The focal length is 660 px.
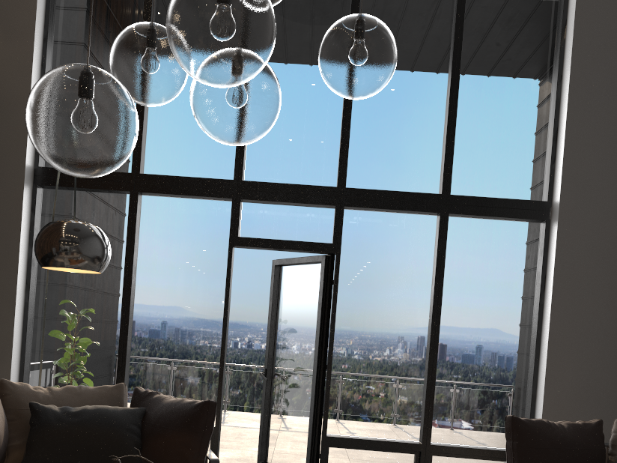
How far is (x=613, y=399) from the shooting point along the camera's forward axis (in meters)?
5.12

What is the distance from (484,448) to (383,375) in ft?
3.35

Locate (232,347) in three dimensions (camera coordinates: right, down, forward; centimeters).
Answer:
(-267, 407, 2270)

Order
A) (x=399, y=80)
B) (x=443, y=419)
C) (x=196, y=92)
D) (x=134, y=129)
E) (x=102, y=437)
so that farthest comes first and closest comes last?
(x=399, y=80)
(x=443, y=419)
(x=102, y=437)
(x=196, y=92)
(x=134, y=129)

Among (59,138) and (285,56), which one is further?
(285,56)

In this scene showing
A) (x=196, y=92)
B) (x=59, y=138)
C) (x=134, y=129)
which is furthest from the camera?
(x=196, y=92)

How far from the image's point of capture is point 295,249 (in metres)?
5.45

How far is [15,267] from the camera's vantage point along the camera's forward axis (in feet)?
17.2

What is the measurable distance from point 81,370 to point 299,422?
1.92m

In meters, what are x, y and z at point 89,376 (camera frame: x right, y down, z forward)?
(-1.86, 1.22, 5.39)

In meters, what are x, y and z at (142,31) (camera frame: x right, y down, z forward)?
(-0.48, -0.57, 2.01)

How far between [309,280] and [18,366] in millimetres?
2564

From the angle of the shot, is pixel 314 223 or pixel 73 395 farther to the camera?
pixel 314 223

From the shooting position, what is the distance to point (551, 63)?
581cm

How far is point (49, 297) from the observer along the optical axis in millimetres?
5486

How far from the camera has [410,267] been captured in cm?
554

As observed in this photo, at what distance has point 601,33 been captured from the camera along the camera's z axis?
18.2ft

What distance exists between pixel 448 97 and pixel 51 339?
3.88 m

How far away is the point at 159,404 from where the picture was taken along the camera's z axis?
371 centimetres

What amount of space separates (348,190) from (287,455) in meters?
2.36

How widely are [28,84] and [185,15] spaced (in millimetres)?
4608

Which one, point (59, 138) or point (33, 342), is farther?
point (33, 342)

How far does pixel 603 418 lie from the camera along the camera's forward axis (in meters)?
5.10
